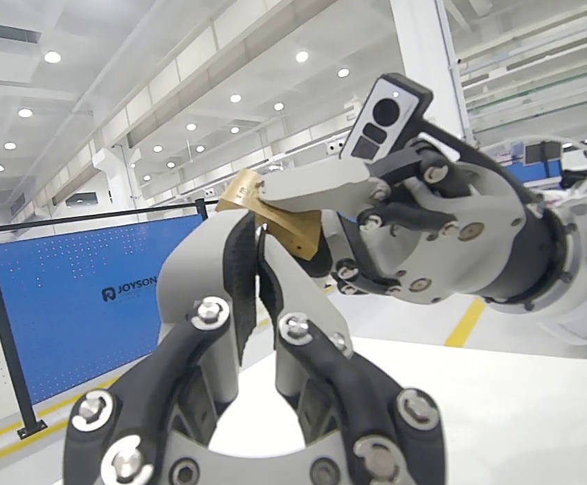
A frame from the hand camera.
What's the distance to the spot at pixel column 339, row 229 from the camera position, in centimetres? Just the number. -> 17.0
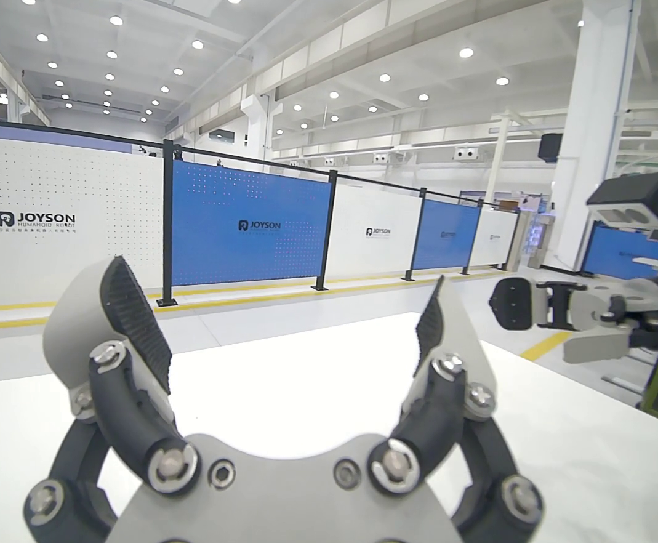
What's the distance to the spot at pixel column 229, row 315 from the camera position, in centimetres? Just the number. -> 198.2
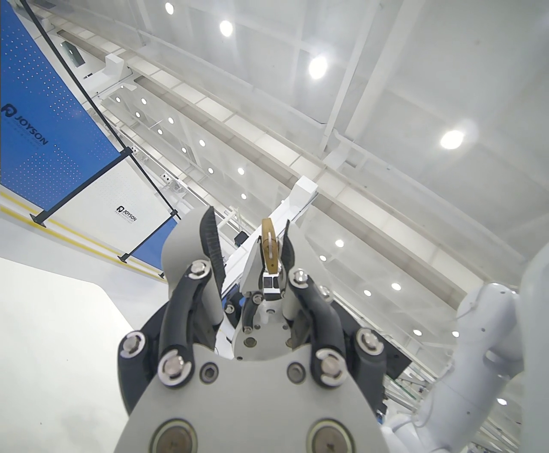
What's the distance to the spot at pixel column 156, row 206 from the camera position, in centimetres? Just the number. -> 300.9
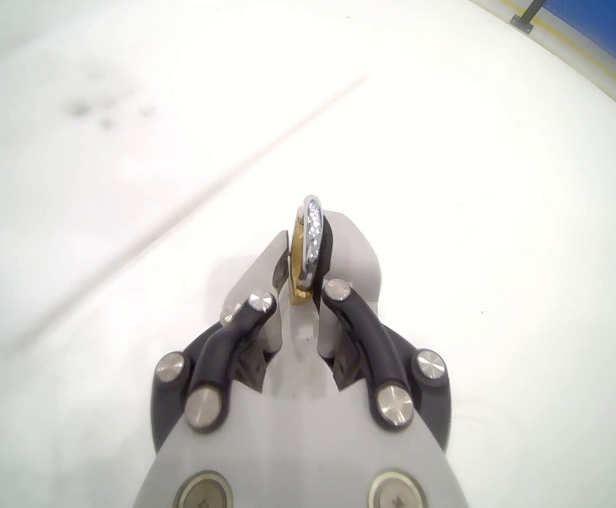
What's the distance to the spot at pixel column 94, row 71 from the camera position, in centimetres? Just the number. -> 16.9
